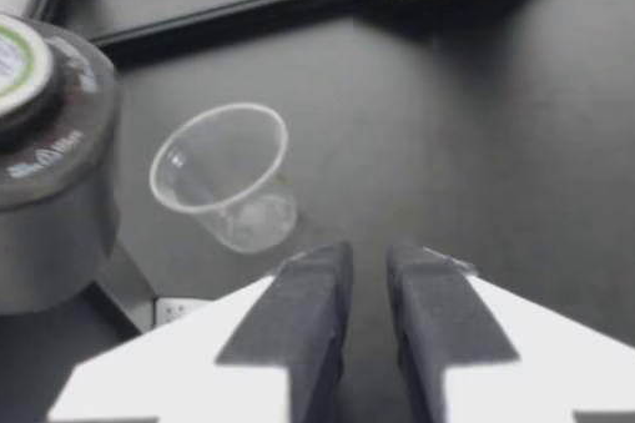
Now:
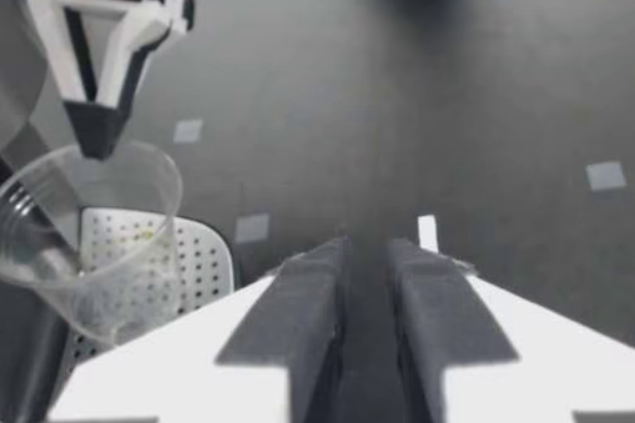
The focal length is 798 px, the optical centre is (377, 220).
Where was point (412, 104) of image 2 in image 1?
[469, 179]
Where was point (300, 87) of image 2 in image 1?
[358, 165]
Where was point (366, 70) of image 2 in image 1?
[422, 146]
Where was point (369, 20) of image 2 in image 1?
[424, 94]
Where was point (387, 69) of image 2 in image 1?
[443, 144]
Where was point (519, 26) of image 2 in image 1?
[572, 96]
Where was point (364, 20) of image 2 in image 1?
[419, 95]
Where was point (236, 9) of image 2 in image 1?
[294, 87]
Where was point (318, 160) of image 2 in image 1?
[379, 239]
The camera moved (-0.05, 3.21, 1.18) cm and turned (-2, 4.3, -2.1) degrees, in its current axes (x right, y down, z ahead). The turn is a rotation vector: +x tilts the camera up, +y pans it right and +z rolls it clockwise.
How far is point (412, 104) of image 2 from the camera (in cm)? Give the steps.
Match in image 1: (469, 179)
Lens distortion: small
Without the rotation = (469, 179) rotated by (2, -4.3, 2.1) degrees = (411, 154)
Shift in y = 154 - 104 = 50 px
Pixels from centre = 154 - 220 = -66 px
Depth = (focal length * move down - pixels from centre * move ahead) / shift = (798 * 3.21 - (-66) * 1.18) / 50 = (2561.58 - (-77.88)) / 50 = 2639.46 / 50 = 52.8 cm
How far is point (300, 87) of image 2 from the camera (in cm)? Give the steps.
Match in image 1: (358, 165)
Lens distortion: small
Without the rotation = (358, 165) rotated by (2, -4.3, 2.1) degrees = (300, 135)
Shift in y = 135 - 87 = 48 px
Pixels from centre = 135 - 220 = -85 px
Depth = (focal length * move down - pixels from centre * move ahead) / shift = (798 * 3.21 - (-85) * 1.18) / 48 = (2561.58 - (-100.3)) / 48 = 2661.88 / 48 = 55.5 cm
